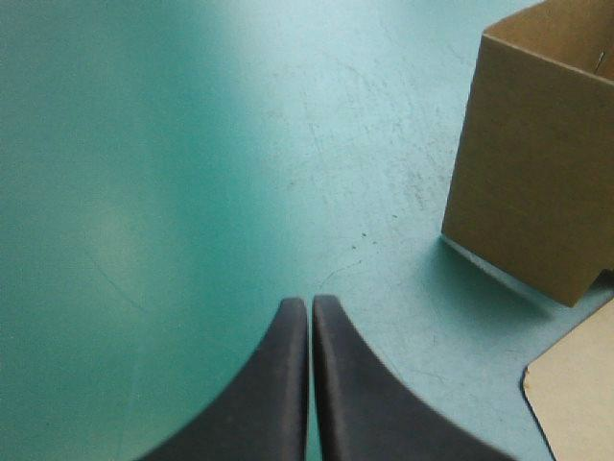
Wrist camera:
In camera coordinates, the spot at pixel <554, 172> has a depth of 26 centimeters.
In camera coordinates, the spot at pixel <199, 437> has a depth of 6 centimeters.
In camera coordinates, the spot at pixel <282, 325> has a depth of 10 centimeters.
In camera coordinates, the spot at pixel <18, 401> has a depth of 34 centimeters.
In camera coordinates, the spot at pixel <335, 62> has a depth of 49 centimeters.
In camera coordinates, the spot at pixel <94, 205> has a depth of 42 centimeters.
